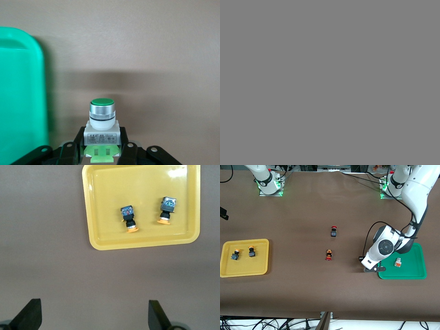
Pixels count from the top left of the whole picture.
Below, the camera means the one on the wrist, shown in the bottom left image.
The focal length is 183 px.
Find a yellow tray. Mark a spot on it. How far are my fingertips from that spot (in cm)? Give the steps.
Where the fingertips would meet: pixel (96, 304), depth ≈ 16.4 cm
Yellow tray: pixel (103, 190), depth ≈ 55.3 cm
Forward = object depth - fingertip depth = 55.3 - 16.4 = 38.9 cm
Right of the fingertips ≈ -0.6 cm
Down from the fingertips ≈ -20.4 cm
Total distance = sqrt(forward^2 + right^2 + down^2) = sqrt(38.9^2 + (-0.6)^2 + (-20.4)^2) = 43.9 cm
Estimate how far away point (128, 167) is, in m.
0.538
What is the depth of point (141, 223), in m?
0.570
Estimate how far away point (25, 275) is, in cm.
61.4
